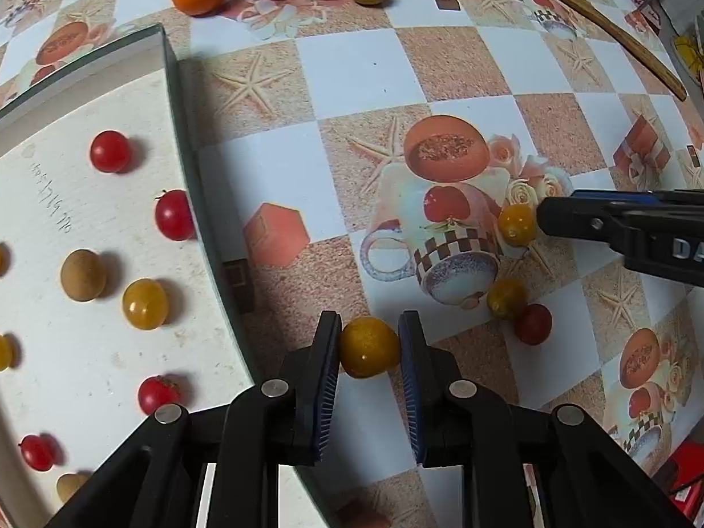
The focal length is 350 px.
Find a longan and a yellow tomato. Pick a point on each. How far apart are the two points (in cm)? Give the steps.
Longan: pixel (83, 275), depth: about 11.9 cm
Yellow tomato: pixel (368, 346), depth: about 10.3 cm
Difference across the image: about 12.9 cm
Depth difference = 11.9 - 10.3 = 1.6 cm
Distance = sqrt(difference across the image^2 + depth difference^2) = sqrt(12.9^2 + 1.6^2) = 13.0 cm
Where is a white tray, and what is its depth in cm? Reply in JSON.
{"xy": [82, 355], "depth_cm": 12.6}
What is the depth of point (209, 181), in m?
0.164
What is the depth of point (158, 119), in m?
0.162
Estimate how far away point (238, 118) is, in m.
0.173
